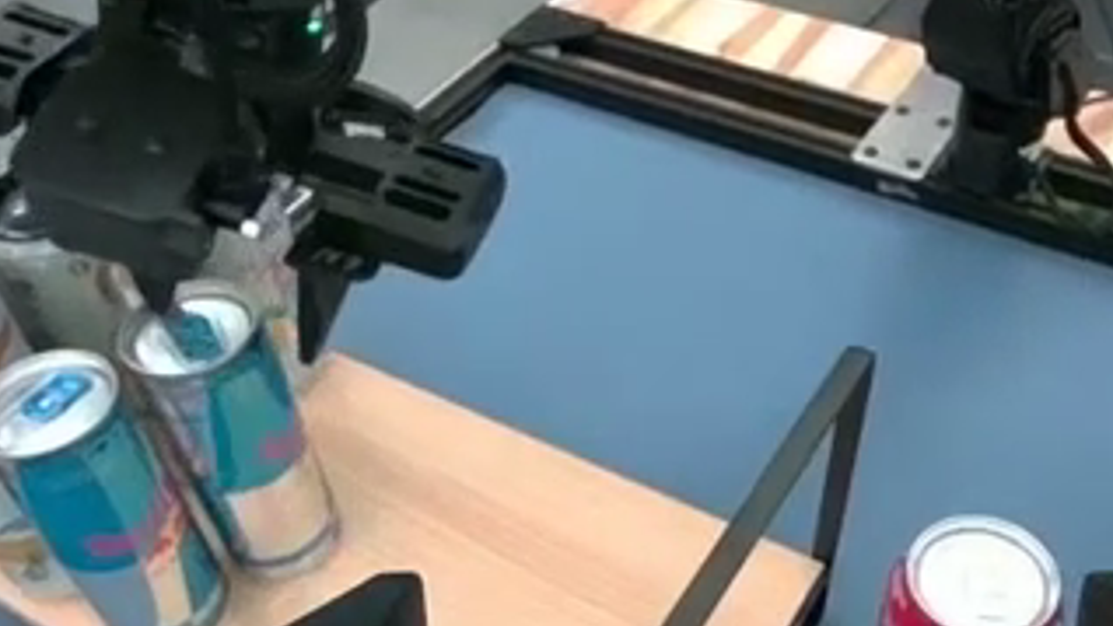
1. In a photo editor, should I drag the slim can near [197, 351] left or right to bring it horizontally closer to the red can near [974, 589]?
Right.
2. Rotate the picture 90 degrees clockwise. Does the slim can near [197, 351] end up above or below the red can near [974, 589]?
Above.
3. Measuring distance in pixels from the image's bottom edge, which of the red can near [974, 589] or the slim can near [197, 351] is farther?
The slim can.
